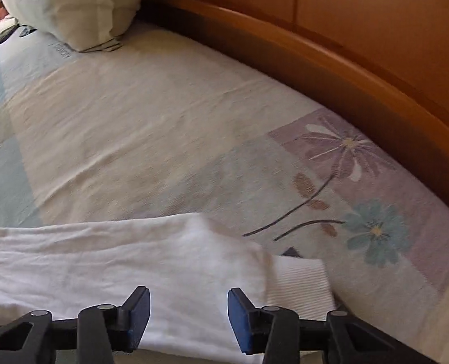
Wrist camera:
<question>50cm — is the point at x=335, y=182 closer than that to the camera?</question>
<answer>yes</answer>
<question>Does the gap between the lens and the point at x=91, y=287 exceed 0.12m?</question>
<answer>yes</answer>
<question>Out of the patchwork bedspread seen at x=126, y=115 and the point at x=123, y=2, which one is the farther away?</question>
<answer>the point at x=123, y=2</answer>
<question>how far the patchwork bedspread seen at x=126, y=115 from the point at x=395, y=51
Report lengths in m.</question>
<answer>0.299m</answer>
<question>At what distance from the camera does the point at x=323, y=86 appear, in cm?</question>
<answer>32.9cm</answer>
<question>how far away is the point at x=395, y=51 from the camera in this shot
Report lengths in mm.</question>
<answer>242mm</answer>
